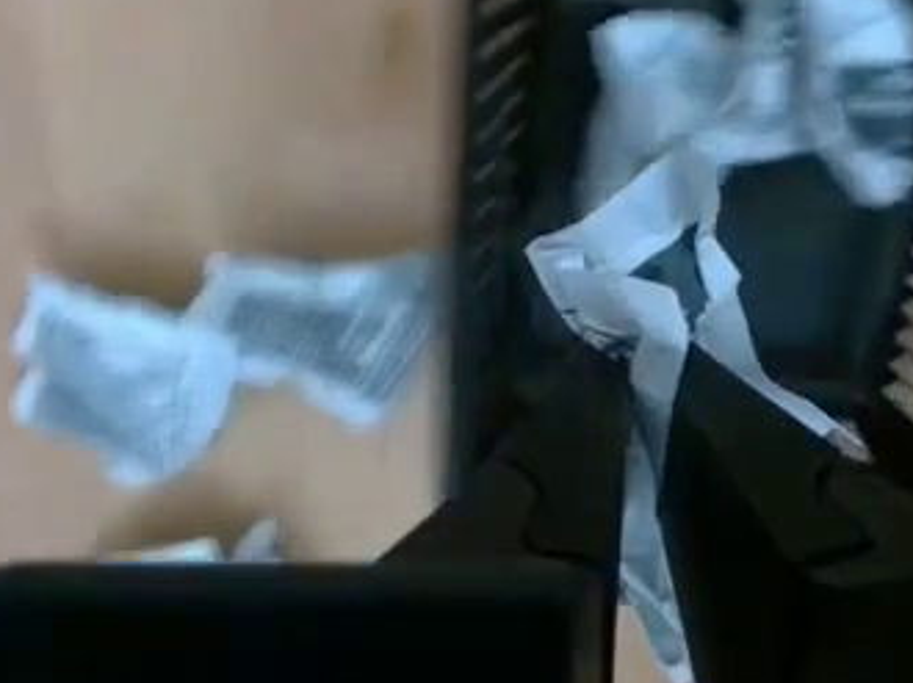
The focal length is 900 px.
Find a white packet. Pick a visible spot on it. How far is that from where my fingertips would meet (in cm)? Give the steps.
Where the fingertips would meet: at (632, 375), depth ≈ 10.9 cm
White packet: at (125, 388), depth ≈ 18.6 cm
Ahead = object depth - fingertip depth = 18.6 - 10.9 = 7.7 cm
Right of the fingertips ≈ -9.8 cm
Down from the fingertips ≈ 1.6 cm
Total distance = √(ahead² + right² + down²) = √(7.7² + (-9.8)² + 1.6²) = 12.6 cm
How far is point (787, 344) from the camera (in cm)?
20.6
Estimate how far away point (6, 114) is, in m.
0.182
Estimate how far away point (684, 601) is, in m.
0.087
